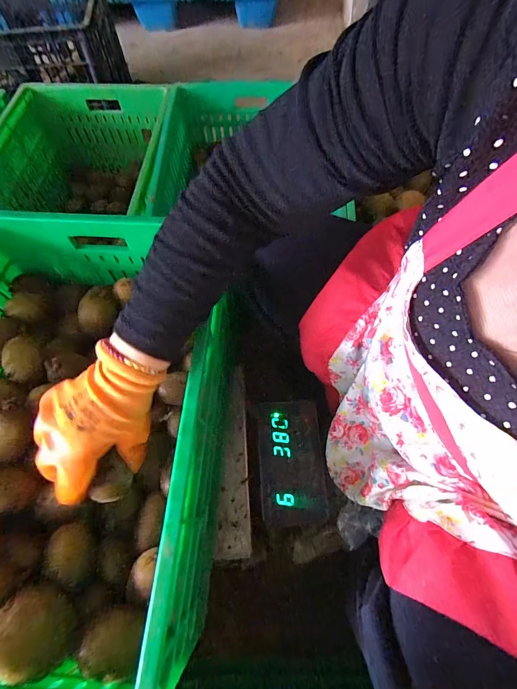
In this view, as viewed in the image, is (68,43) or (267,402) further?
(68,43)

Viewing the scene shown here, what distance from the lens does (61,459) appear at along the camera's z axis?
303mm

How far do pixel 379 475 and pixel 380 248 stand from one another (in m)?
0.274

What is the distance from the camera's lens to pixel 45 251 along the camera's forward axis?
486 mm

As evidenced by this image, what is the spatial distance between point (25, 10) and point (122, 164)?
69.8 centimetres

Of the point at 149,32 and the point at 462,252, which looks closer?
the point at 462,252

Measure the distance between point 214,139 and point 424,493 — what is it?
0.899 meters

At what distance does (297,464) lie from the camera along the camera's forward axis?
57.2 centimetres

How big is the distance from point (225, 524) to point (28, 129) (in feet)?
3.113

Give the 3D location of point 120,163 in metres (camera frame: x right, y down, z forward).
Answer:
(-0.367, -0.483, 0.906)

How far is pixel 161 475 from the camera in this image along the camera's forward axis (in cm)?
42.1

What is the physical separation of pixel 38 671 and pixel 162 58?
1918mm

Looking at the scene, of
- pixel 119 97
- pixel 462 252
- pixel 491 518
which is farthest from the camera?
pixel 119 97

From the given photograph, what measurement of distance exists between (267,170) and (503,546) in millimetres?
331

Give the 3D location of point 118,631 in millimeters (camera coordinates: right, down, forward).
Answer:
(-128, 263, 311)

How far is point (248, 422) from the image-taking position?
1.904ft

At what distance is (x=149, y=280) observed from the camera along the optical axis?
0.958 ft

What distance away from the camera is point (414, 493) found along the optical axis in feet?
1.148

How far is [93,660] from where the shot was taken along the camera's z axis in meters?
0.289

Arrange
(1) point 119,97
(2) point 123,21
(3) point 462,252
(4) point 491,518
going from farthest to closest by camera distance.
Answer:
1. (2) point 123,21
2. (1) point 119,97
3. (4) point 491,518
4. (3) point 462,252

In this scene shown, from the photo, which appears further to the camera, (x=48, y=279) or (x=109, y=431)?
(x=48, y=279)

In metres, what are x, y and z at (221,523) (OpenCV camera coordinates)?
(-0.055, 0.266, 0.506)

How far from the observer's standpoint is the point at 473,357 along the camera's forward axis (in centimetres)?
22.3
